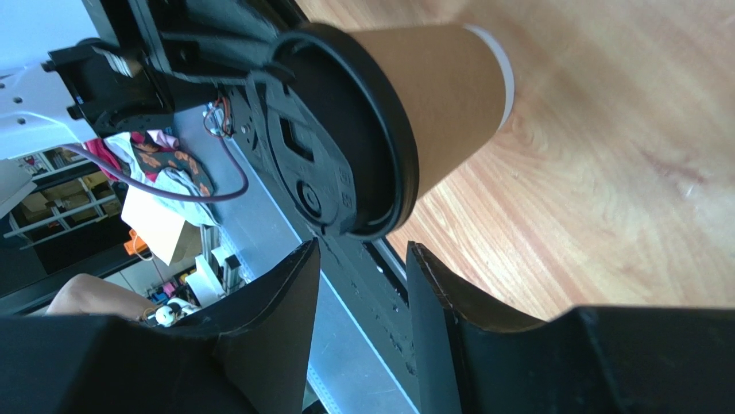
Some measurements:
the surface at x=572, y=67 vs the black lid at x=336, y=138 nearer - The black lid at x=336, y=138
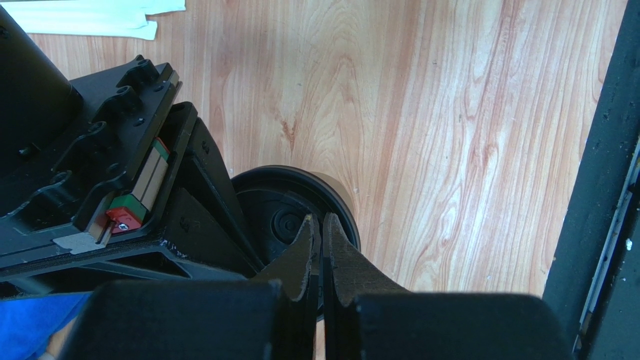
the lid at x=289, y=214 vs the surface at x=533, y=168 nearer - The lid at x=289, y=214
